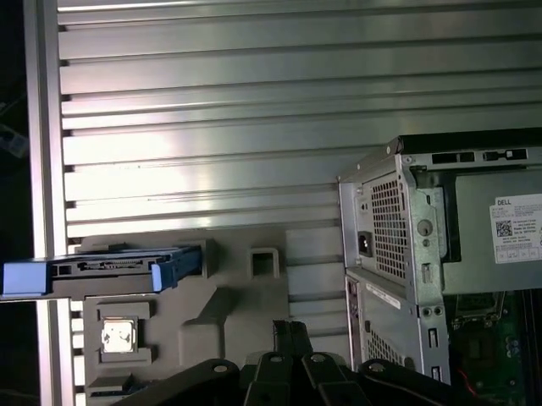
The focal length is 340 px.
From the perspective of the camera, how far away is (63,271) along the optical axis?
0.687 ft

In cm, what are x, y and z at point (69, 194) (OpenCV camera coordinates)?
(-22.1, -1.5, 36.4)

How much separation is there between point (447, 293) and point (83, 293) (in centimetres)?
23.0

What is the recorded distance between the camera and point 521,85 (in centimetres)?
38.5

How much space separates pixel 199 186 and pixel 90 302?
0.169m

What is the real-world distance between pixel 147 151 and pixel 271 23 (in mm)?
202

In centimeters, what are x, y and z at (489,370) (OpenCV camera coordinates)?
(23.0, 17.3, 35.0)

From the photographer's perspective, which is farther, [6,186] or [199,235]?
[6,186]

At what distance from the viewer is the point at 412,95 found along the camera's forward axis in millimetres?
380

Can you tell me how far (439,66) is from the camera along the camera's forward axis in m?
0.383

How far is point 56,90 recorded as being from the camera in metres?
0.368

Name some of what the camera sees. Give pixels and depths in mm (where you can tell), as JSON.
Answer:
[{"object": "grey holder", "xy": [229, 313]}, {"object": "disk", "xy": [102, 269], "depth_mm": 210}, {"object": "computer case", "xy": [381, 219], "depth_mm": 285}]

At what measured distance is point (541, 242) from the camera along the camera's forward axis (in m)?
0.214

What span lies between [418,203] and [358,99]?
8.52 inches

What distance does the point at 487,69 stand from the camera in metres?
0.384

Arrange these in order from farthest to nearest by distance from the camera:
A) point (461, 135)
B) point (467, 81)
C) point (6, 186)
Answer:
point (6, 186), point (467, 81), point (461, 135)

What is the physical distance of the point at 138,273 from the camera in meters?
0.210

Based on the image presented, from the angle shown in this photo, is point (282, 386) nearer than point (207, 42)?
Yes
